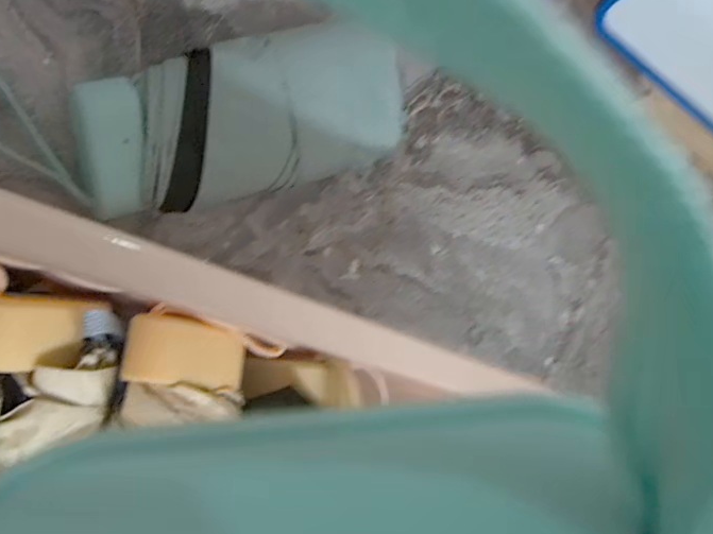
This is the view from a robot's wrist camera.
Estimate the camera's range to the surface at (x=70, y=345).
Approx. 26.5 centimeters.
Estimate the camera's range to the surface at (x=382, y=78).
Approx. 34.6 centimeters.
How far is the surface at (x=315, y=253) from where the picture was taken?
Approx. 38.0 centimeters.
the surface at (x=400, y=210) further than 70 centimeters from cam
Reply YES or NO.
NO.
